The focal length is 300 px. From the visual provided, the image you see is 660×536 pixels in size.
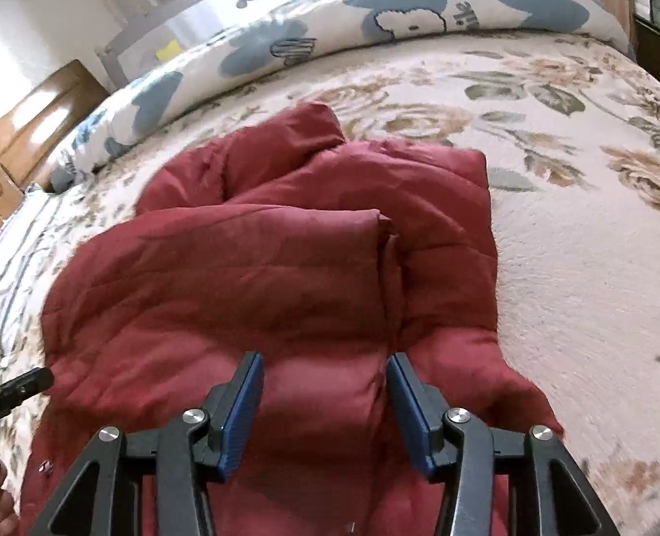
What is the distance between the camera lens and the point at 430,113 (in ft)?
1.02

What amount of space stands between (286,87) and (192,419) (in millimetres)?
602

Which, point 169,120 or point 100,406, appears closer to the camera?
point 100,406

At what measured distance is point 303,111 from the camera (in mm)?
266

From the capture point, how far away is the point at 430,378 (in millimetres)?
115

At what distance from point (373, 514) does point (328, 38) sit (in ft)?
2.45

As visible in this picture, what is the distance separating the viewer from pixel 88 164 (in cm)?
74.8

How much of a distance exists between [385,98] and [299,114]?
165mm

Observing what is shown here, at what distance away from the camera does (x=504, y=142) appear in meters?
0.25

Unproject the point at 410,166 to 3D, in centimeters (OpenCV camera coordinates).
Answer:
(4.4, -5.6, 15.4)

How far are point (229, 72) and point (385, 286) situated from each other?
0.71m

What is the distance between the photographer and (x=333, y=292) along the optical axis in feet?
0.42

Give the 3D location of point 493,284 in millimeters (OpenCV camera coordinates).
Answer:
(88, 8, 144)

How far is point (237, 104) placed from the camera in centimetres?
56.4

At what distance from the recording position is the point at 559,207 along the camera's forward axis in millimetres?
188

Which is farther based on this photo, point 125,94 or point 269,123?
point 125,94

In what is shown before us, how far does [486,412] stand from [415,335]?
0.163 ft

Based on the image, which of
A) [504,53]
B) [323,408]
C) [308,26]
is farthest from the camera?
[308,26]

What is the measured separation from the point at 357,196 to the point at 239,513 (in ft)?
0.56

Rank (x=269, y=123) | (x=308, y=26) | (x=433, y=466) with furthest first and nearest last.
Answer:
(x=308, y=26)
(x=269, y=123)
(x=433, y=466)

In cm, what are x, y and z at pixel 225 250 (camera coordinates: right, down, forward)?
(-5.2, -0.9, 14.5)

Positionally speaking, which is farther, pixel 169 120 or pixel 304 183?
pixel 169 120

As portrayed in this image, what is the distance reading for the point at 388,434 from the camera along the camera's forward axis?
11.4cm
